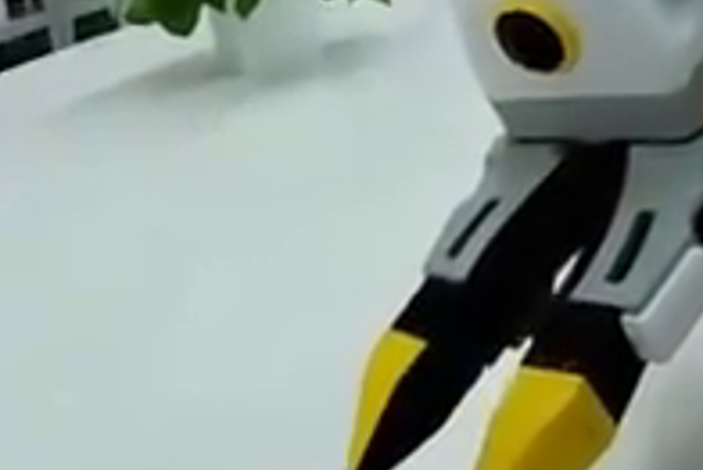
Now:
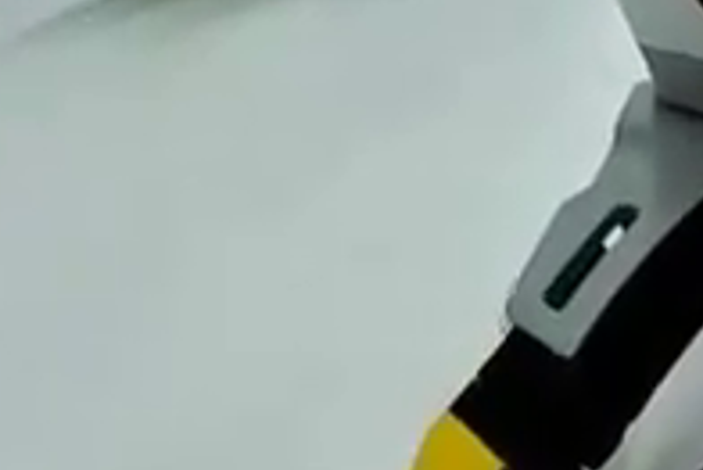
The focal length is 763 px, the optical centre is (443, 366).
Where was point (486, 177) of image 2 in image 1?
[405, 246]
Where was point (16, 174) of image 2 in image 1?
[66, 233]
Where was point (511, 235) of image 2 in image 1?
[413, 285]
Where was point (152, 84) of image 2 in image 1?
[169, 168]
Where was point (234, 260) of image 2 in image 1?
[227, 299]
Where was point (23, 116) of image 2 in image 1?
[67, 188]
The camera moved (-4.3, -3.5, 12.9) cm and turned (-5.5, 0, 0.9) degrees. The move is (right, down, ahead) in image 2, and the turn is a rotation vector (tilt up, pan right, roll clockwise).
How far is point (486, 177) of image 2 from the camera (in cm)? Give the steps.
Same point in image 1: (405, 246)
Lens distortion: small
Without the rotation = (405, 246) rotated by (5.5, 0, -0.9) degrees = (402, 170)
Shift in x = 402 − 486 = -84 px
Pixels from centre = 402 − 443 = -41 px
Depth = (focal length × move right − pixels from centre × move ahead) / shift = (763 × (-4.3) − (-41) × 12.9) / (-84) = (-3280.9 − (-528.9)) / (-84) = -2752 / (-84) = 32.8 cm
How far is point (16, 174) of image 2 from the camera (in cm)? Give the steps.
Same point in image 1: (66, 233)
Lens distortion: too large to triangulate
Depth ≈ 35.3 cm
